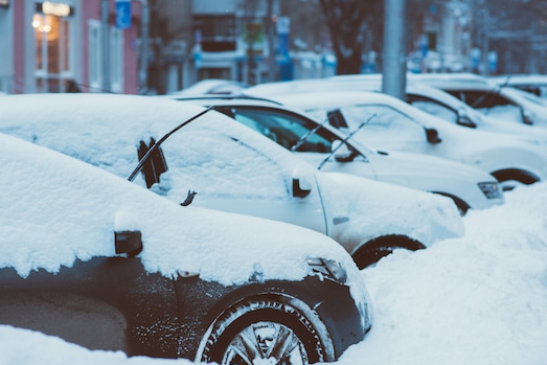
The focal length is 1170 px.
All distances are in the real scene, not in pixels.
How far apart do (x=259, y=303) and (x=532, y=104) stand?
18534mm

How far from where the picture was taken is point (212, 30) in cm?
7296

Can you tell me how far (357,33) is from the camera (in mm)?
33107

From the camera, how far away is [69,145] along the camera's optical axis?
6.73 m

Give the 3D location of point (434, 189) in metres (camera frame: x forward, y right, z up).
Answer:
(10.51, 1.45, -0.07)

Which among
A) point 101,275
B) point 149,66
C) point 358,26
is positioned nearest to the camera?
point 101,275

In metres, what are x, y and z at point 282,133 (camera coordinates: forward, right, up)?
(9.77, 0.08, 0.41)

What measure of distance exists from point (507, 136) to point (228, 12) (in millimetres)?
58763

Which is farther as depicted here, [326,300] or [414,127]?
[414,127]

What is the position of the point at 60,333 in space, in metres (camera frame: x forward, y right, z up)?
(4.94, -0.90, -0.64)

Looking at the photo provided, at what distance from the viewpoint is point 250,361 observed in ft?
17.8

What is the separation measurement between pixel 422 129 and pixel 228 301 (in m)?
7.70

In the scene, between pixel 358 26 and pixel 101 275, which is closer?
pixel 101 275

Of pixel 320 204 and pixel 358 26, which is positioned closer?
pixel 320 204

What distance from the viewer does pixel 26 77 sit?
36.0 m

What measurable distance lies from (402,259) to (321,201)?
755 mm

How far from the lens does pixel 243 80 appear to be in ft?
240

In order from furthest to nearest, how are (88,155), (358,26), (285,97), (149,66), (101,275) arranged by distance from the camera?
(149,66) > (358,26) > (285,97) > (88,155) > (101,275)

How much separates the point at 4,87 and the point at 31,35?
8.08ft

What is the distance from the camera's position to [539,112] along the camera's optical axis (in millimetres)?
22714

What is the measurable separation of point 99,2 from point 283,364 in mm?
38050

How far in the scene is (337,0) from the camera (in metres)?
33.1

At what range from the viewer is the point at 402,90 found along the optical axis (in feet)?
51.8
